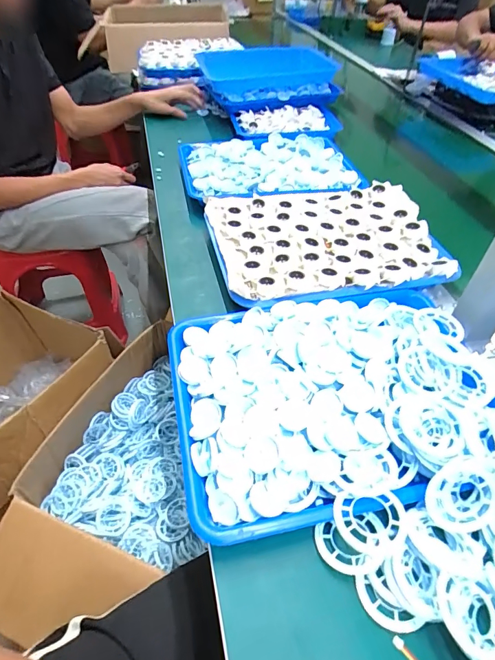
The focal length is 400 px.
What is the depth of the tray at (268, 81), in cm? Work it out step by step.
Endpoints: (204, 82), (340, 68)
Physical size ~ 36.2 cm
Size in pixels = sqrt((340 - 204)**2 + (82 - 68)**2) = 137 px
Depth = focal length * physical size / size in pixels = 400 * 36.2 / 137 = 105.7 cm
